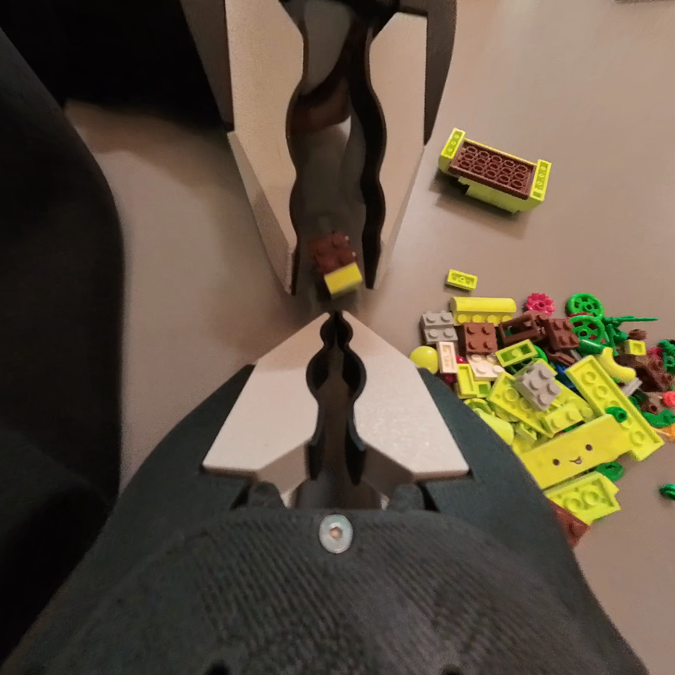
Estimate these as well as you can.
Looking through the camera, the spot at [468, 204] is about 0.18 m away.
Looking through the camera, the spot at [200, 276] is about 0.17 m away.
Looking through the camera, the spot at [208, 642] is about 0.04 m away.
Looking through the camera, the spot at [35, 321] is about 0.12 m away.
